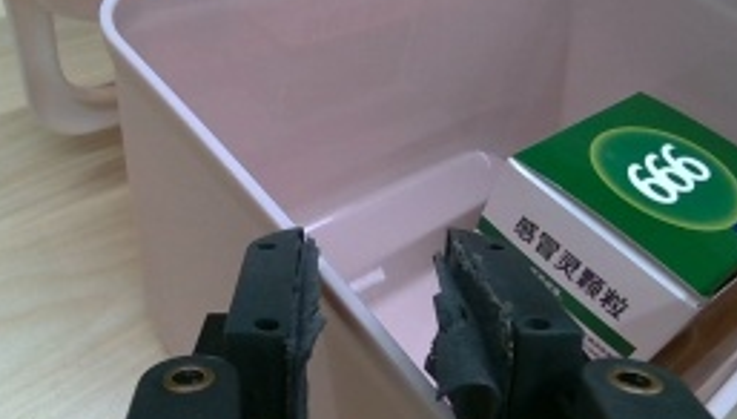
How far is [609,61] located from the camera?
28.4 centimetres

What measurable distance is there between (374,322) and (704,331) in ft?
0.523

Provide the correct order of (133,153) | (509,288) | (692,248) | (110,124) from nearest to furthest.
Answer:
(509,288) → (133,153) → (692,248) → (110,124)

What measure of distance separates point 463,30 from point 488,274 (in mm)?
195

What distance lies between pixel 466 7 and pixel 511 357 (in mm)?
210

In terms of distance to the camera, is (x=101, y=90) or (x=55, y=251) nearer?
(x=55, y=251)

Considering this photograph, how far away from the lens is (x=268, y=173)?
246 mm

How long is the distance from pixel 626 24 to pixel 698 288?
13.1 centimetres

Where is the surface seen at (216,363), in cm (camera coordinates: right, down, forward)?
(-1.8, 1.8, 6.9)

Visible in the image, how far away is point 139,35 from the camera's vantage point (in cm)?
16.7

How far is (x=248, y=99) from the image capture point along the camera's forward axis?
0.699ft

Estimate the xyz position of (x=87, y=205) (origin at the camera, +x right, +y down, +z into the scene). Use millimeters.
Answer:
(-125, -2, 268)

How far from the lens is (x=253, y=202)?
10.2 cm

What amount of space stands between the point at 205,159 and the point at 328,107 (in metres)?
0.134

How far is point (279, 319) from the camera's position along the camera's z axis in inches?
2.96

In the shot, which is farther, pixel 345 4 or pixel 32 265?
pixel 32 265

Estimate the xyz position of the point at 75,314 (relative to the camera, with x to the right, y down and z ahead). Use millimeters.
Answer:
(-112, 40, 229)

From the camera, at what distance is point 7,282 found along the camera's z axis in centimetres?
23.3

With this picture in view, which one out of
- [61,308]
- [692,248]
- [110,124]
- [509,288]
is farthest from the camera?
[110,124]

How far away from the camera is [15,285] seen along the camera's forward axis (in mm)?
233

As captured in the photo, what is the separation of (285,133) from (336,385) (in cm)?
15.0

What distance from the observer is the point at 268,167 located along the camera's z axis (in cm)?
24.4

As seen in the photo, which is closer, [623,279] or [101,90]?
[623,279]
